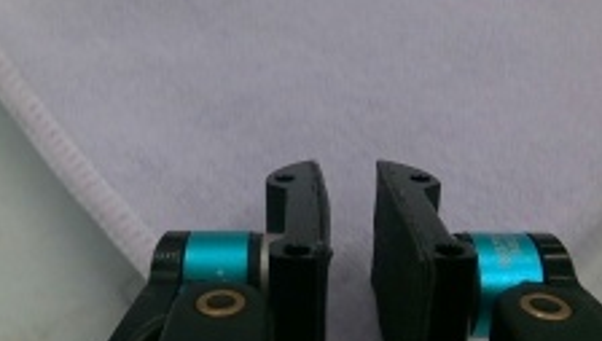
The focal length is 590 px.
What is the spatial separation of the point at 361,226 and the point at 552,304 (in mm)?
47

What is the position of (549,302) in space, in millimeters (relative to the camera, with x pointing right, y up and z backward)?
(31, -16, -72)

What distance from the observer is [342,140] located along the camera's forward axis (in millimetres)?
129

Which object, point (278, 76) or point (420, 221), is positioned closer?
point (420, 221)

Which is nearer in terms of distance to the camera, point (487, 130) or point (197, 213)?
point (197, 213)

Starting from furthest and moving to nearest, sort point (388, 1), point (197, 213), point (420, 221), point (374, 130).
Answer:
point (388, 1), point (374, 130), point (197, 213), point (420, 221)

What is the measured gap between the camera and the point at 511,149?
130 millimetres

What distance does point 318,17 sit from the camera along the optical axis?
0.507ft

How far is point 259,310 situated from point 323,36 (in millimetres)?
97

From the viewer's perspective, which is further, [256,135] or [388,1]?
[388,1]

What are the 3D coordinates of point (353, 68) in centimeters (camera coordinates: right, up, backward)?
(1.3, 2.5, -14.5)

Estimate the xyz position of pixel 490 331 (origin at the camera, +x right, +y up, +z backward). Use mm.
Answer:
(24, -21, -74)

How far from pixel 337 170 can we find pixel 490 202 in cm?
3.2

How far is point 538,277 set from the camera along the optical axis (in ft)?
0.261

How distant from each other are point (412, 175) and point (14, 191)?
9.3 centimetres

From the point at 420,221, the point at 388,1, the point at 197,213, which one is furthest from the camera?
the point at 388,1

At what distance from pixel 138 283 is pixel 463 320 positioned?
0.069m

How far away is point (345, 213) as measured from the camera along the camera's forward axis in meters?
0.116

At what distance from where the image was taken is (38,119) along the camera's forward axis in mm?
119

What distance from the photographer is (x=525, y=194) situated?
0.396 ft

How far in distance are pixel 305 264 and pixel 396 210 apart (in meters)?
0.021

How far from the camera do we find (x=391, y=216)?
0.093m

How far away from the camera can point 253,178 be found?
4.72 inches
